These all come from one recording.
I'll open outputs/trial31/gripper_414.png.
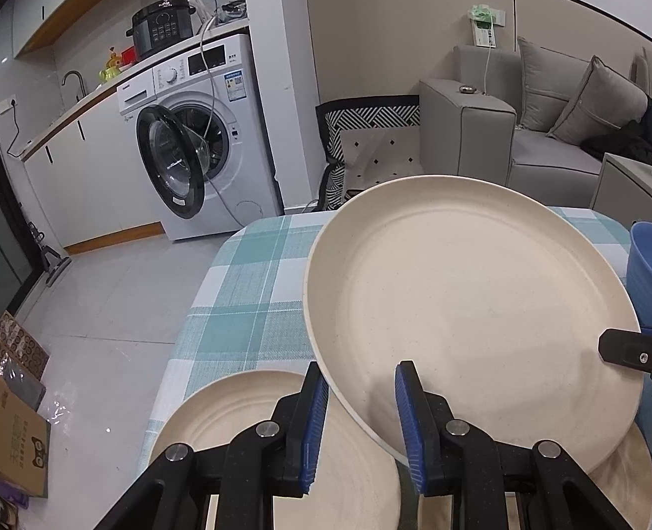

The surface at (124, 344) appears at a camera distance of 97.4 cm.
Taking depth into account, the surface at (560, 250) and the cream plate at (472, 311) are 9.1 cm apart.
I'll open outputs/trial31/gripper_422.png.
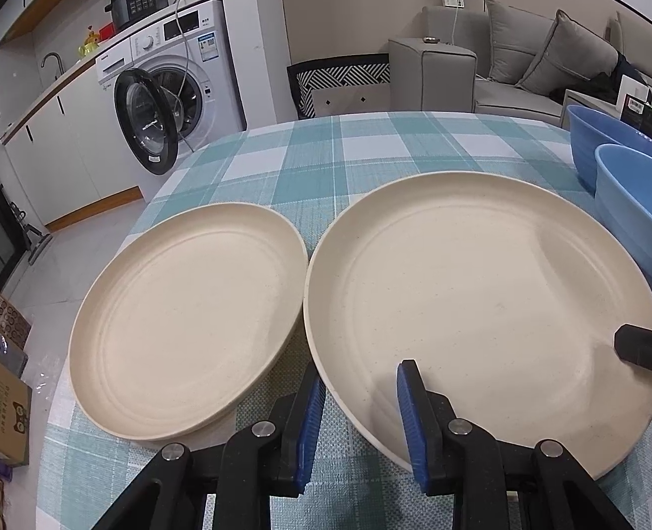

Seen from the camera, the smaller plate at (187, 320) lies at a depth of 19.8 cm.
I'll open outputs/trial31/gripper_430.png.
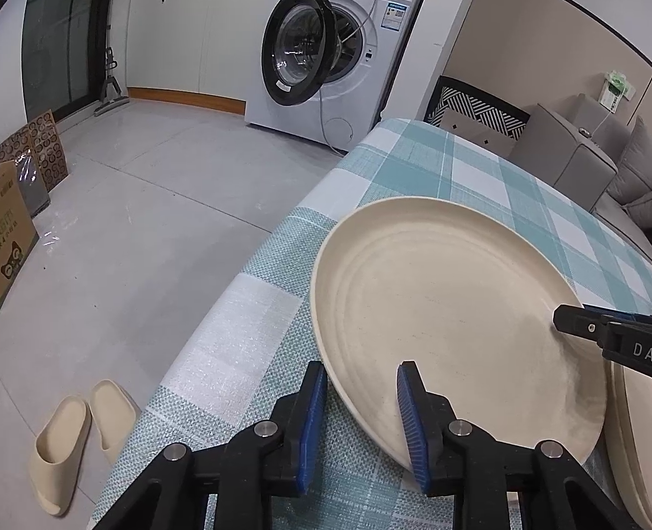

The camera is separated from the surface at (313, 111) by 119.3 cm.
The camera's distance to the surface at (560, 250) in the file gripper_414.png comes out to 16.8 cm.
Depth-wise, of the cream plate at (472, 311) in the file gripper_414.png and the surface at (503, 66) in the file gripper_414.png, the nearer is the cream plate at (472, 311) in the file gripper_414.png.
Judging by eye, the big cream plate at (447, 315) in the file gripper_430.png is 16.7 cm from the camera.
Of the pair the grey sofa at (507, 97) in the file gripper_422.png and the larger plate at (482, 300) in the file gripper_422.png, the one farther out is the grey sofa.
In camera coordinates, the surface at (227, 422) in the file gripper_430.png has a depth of 11.2 cm.
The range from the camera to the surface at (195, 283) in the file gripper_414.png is 117.5 cm.
